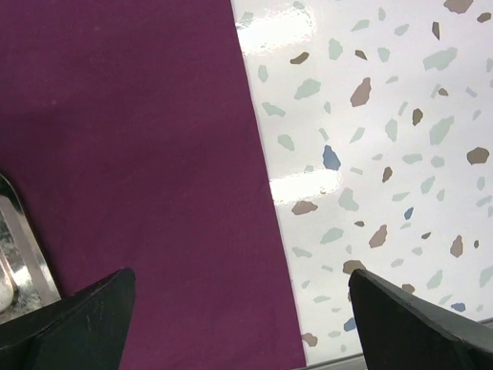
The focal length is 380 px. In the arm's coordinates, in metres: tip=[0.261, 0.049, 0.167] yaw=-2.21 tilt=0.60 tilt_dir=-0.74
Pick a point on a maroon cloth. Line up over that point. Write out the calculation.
Maroon cloth: pixel (109, 105)
Spot straight below the gripper: (230, 201)
Error right in the picture: about -0.086 m
Error up in the picture: about 0.072 m
Picture right, in the arm's axes = (cos(yaw), sin(yaw)) = (cos(-2.21), sin(-2.21)) = (-0.597, -0.803)
Picture up, in the arm's axes = (-sin(yaw), cos(yaw)) = (0.803, -0.597)
Move = error right * picture right + error up * picture up = -0.086 * (-0.597, -0.803) + 0.072 * (0.803, -0.597) = (0.109, 0.026) m
Target = tip + move = (0.261, 0.049) + (0.109, 0.026) = (0.370, 0.075) m
Distance to move = sqrt(0.109^2 + 0.026^2) = 0.112 m
Already lined up (within 0.02 m)? 0.112 >= 0.02, so no
